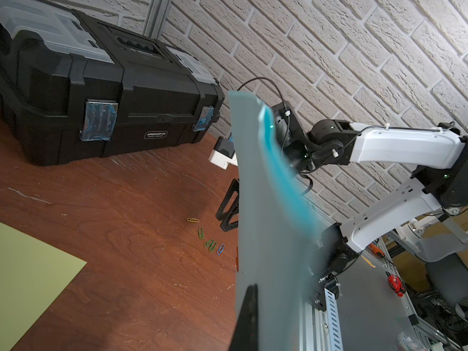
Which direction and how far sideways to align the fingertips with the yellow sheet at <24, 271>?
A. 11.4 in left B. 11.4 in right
A
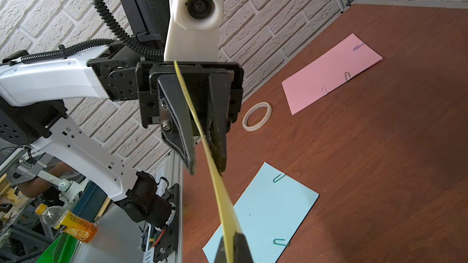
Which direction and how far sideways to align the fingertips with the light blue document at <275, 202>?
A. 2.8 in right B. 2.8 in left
A
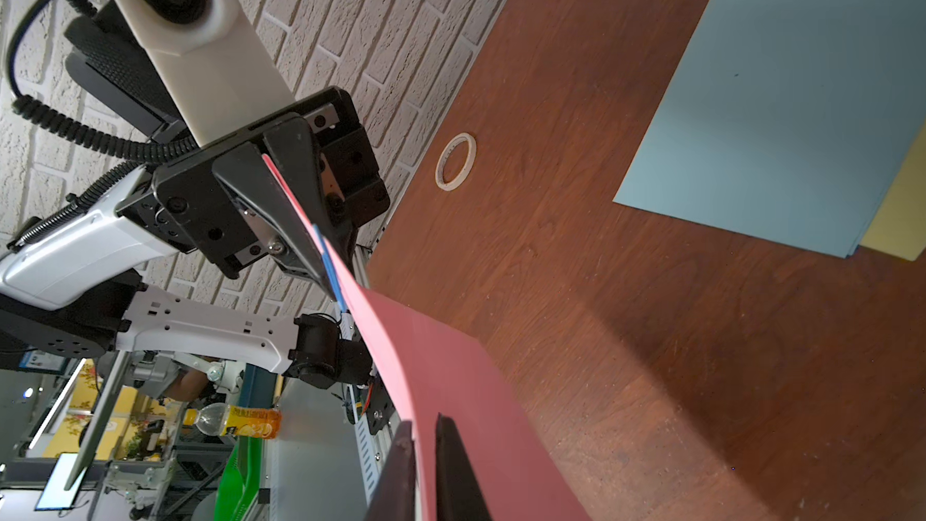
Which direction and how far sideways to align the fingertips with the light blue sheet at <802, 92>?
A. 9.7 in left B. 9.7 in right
B
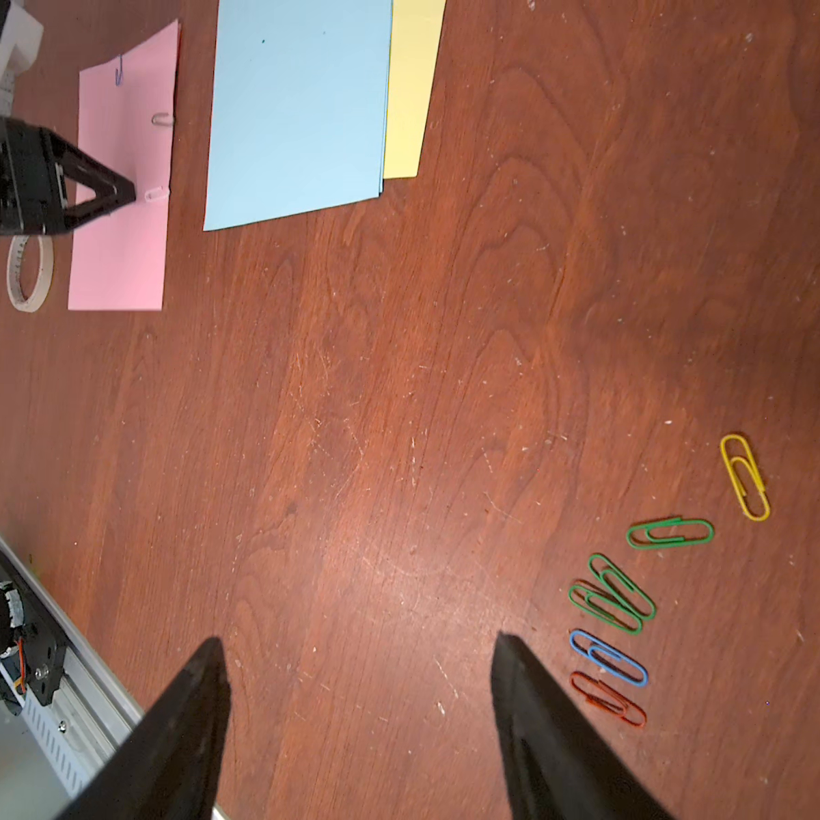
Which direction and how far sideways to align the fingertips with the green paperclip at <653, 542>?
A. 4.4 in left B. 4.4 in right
B
